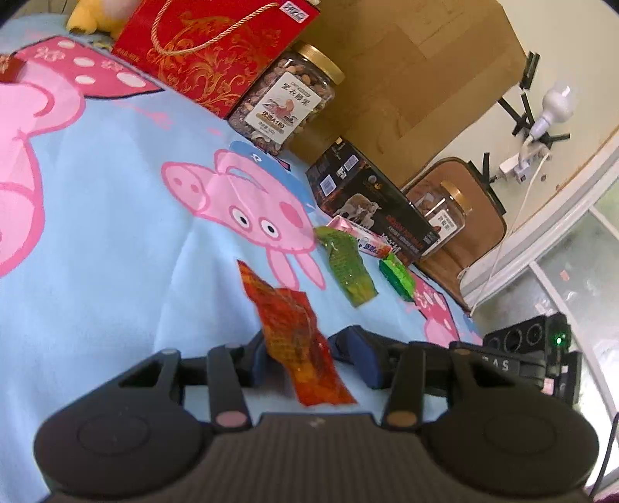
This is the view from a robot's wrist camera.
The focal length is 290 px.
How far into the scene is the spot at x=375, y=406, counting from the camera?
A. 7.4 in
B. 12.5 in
A.
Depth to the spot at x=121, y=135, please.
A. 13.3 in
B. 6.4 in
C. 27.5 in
B.
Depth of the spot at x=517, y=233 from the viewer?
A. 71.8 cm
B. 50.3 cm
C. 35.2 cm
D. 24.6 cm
A.
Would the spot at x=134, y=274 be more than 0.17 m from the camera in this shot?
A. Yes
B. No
B.
